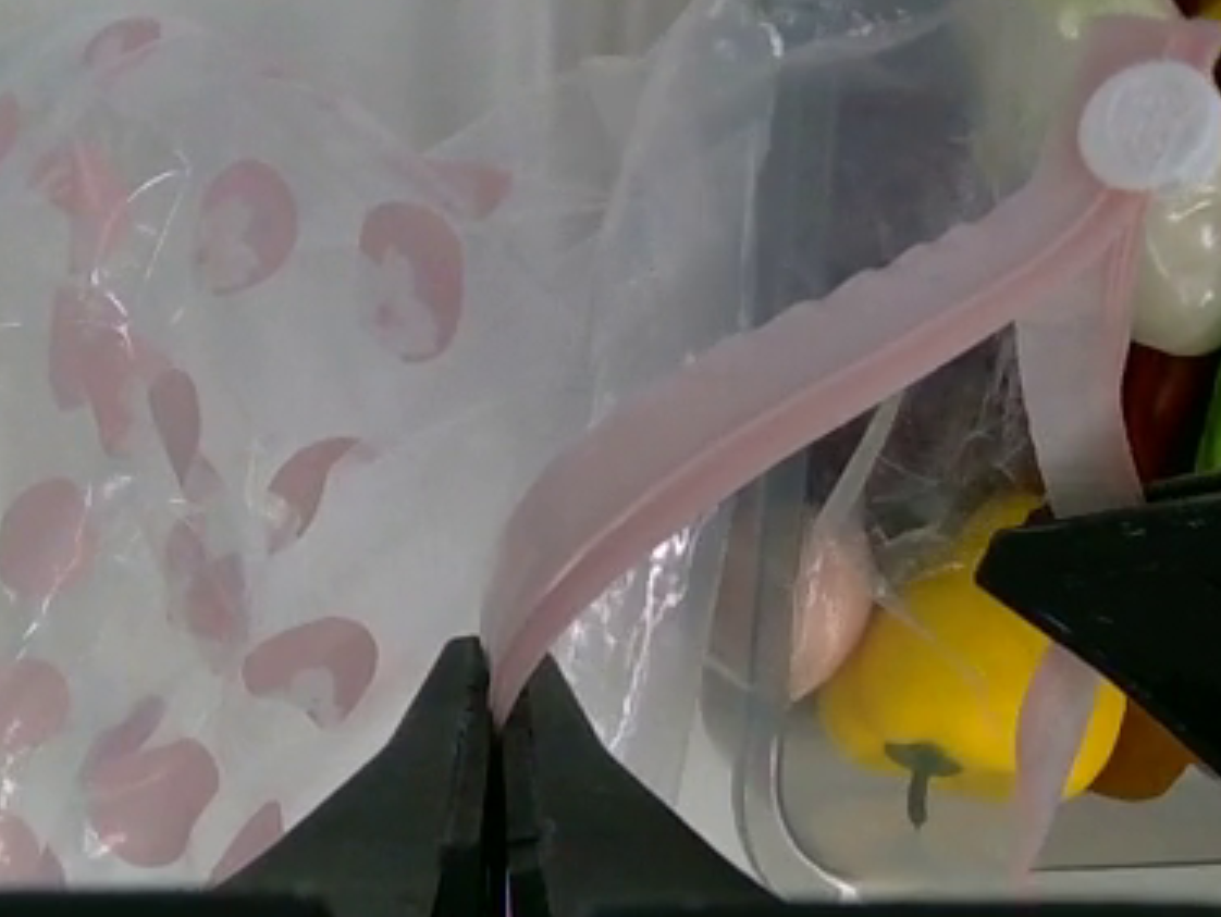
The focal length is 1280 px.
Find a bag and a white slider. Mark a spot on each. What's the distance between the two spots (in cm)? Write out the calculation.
Bag: pixel (194, 438), depth ≈ 34.7 cm
White slider: pixel (1147, 128), depth ≈ 15.3 cm
Offset in the image plane ≈ 16.7 cm
Depth offset = 34.7 - 15.3 = 19.4 cm
Total distance = √(offset in the image plane² + depth offset²) = √(16.7² + 19.4²) = 25.6 cm
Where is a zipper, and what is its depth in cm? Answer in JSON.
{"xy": [778, 422], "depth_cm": 13.8}
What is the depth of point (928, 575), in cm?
35.2
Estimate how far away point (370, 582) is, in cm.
36.1
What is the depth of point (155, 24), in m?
0.339
